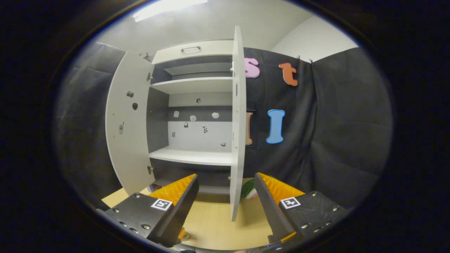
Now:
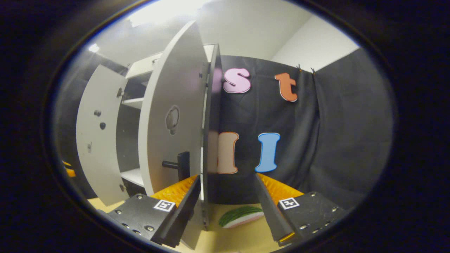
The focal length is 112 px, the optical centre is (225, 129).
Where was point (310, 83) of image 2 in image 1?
[308, 72]
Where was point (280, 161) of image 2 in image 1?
[286, 134]
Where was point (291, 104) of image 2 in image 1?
[293, 88]
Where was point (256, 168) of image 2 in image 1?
[267, 140]
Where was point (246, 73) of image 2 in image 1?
[256, 62]
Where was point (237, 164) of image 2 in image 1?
[252, 136]
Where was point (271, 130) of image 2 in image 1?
[278, 108]
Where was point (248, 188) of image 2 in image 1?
[261, 158]
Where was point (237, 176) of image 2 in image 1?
[252, 147]
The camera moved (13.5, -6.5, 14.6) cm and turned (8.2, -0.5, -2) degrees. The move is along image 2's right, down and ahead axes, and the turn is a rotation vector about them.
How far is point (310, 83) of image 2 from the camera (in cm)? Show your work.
Same point in image 1: (308, 72)
Lens distortion: too large to triangulate
Estimated depth: about 68.4 cm
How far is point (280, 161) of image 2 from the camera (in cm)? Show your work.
Same point in image 1: (286, 134)
Lens distortion: too large to triangulate
Estimated depth: about 69.9 cm
